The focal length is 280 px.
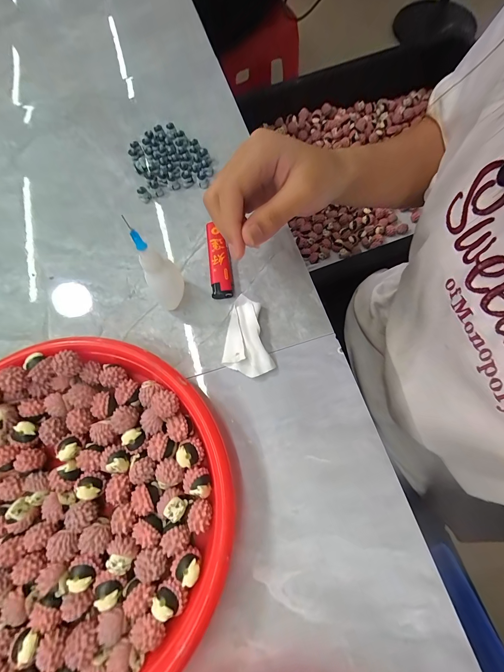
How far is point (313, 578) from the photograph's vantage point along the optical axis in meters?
0.187

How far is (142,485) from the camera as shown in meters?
0.194

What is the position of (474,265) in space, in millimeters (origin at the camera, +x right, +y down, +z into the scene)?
(156, -49, 200)

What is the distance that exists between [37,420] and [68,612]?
0.415 ft

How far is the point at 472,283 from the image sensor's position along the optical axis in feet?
0.664

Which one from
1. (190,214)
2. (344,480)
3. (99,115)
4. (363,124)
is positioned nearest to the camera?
(344,480)

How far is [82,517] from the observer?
18.5cm

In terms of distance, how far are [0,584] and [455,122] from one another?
1.643ft

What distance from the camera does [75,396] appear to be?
0.209 metres

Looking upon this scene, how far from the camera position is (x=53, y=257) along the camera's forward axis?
0.270 metres

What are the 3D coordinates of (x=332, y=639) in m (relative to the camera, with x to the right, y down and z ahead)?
(0.052, 0.194, 0.177)

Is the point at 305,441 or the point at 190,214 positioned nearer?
the point at 305,441

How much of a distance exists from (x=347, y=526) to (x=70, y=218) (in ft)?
1.224

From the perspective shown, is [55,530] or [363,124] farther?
[363,124]

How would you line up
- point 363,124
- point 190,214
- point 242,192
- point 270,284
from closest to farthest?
point 242,192, point 270,284, point 190,214, point 363,124

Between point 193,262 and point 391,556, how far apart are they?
279 millimetres

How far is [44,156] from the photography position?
0.318m

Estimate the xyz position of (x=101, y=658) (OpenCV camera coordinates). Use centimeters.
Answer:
(-9.1, 19.5, 16.4)

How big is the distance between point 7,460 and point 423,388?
0.348m

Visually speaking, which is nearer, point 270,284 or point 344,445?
point 344,445

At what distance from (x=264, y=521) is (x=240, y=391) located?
0.094 meters

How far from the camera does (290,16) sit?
92.9 centimetres

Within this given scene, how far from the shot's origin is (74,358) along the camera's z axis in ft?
0.680
